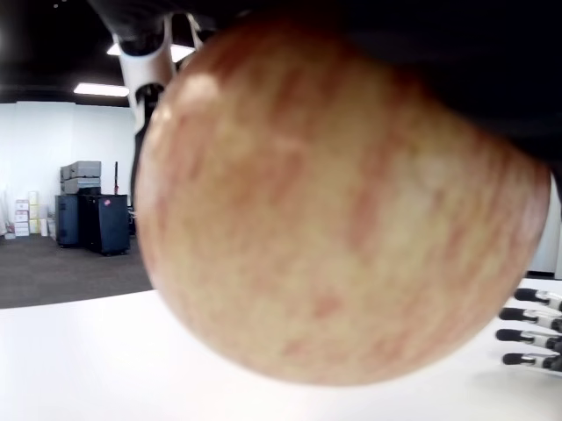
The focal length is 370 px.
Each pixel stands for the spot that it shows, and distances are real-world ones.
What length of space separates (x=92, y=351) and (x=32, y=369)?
0.086 meters

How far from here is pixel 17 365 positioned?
27.6 centimetres

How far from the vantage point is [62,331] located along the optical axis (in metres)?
0.383

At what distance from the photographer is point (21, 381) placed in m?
0.249

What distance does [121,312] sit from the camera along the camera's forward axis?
482 millimetres

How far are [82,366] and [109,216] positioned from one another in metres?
4.041

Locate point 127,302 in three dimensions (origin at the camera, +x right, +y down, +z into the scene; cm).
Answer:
(-24.1, 14.3, 53.3)

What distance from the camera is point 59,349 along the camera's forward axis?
33.4 centimetres

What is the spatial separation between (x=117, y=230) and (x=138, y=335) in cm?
400.6

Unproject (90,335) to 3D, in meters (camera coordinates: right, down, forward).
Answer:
(-0.234, 0.154, 0.388)

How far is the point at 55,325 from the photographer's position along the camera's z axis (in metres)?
0.394

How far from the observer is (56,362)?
0.304 meters

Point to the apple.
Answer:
[334,210]

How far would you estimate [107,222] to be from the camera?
392.2 cm
